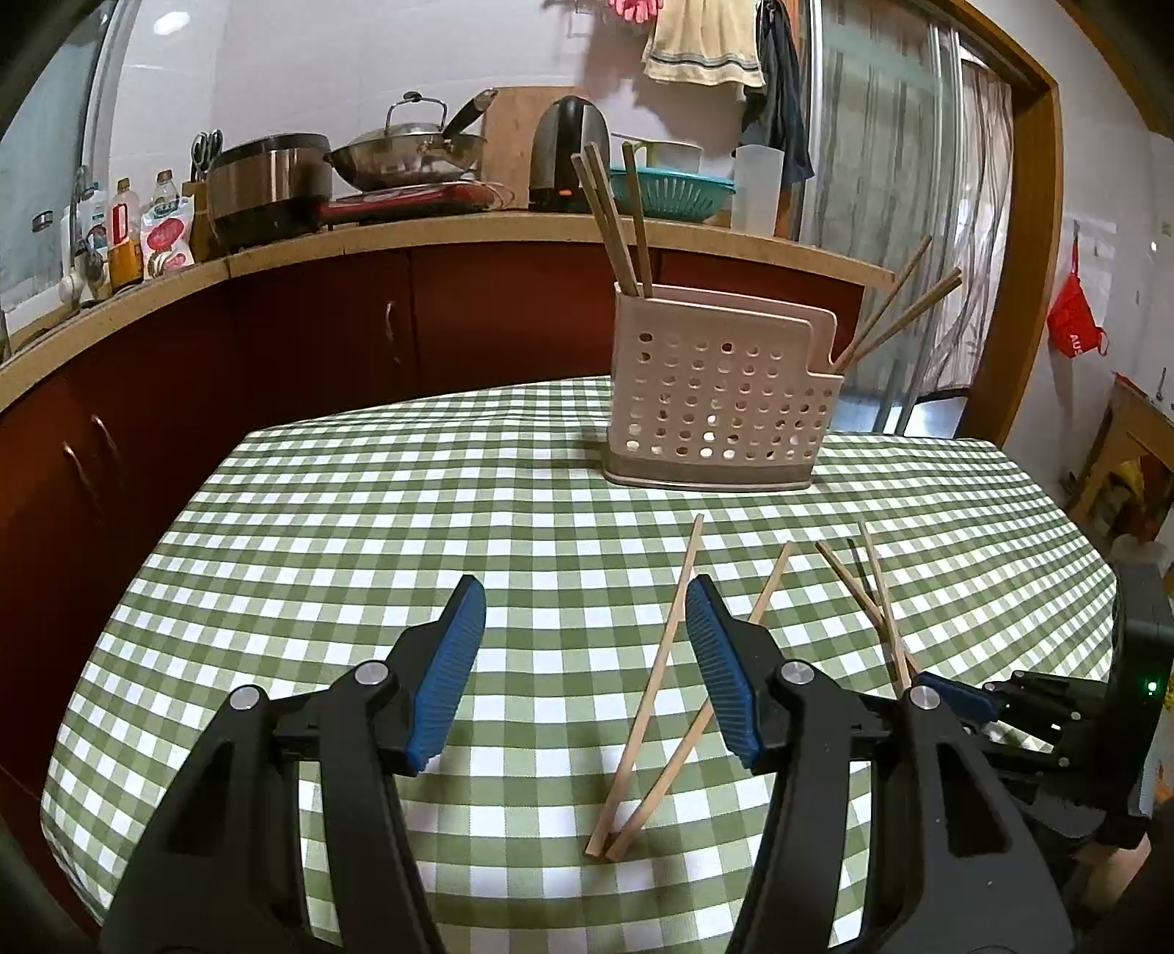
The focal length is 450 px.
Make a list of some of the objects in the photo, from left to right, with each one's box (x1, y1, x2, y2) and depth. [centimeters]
- metal wok: [327, 90, 497, 192], 61.2 cm
- wooden cutting board: [481, 86, 577, 209], 85.3 cm
- black electric kettle: [529, 95, 610, 213], 57.5 cm
- wooden chopstick: [585, 514, 704, 857], 13.6 cm
- wooden chopstick: [586, 142, 641, 296], 21.7 cm
- beige plastic basket: [604, 285, 842, 491], 30.7 cm
- wooden chopstick: [606, 542, 793, 862], 13.3 cm
- teal plastic basket: [610, 167, 735, 223], 78.1 cm
- white plastic pitcher: [731, 145, 784, 236], 77.9 cm

